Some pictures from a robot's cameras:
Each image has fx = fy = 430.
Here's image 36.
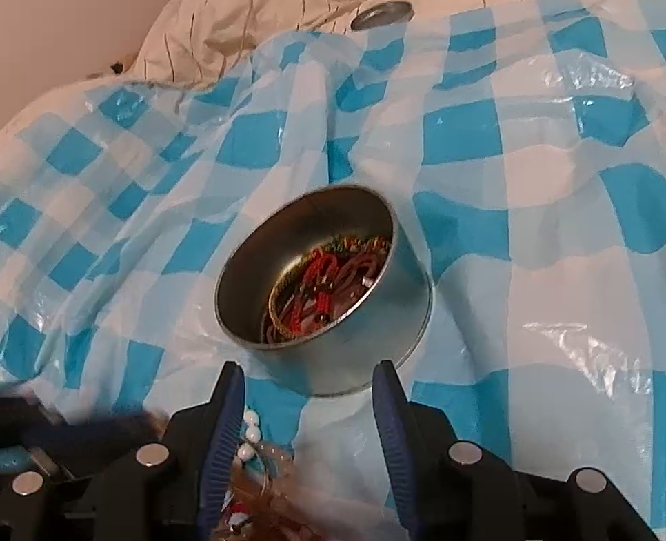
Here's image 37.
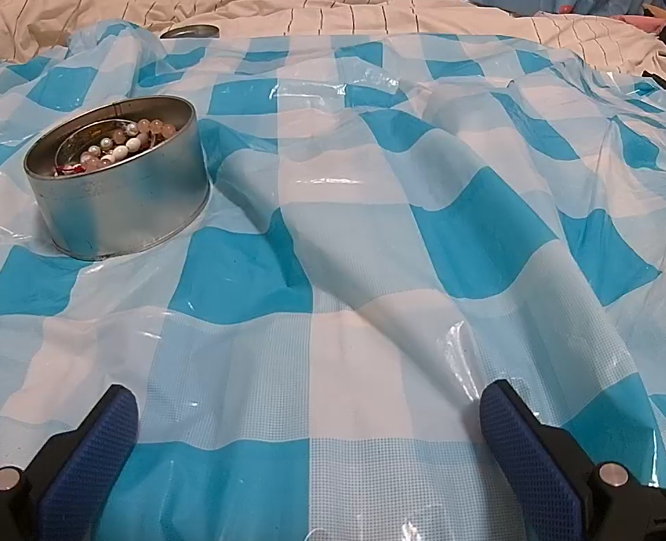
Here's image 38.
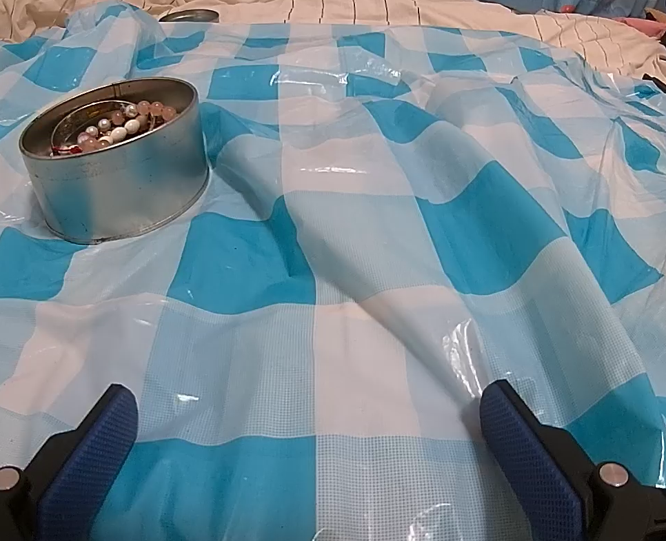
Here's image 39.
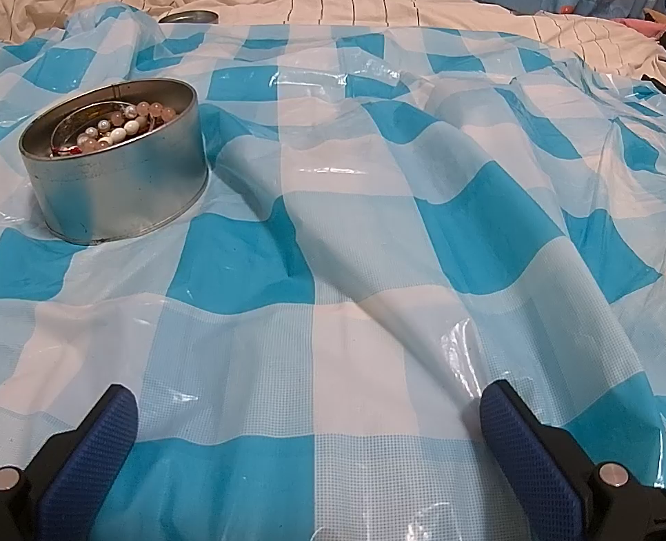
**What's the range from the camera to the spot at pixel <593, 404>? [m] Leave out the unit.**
0.103

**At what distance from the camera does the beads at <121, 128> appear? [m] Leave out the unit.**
0.196

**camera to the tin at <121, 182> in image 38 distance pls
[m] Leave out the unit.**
0.165

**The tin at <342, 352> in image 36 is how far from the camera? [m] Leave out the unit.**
0.172

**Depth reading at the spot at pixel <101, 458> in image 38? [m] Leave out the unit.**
0.082

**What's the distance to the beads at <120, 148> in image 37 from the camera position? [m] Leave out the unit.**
0.205

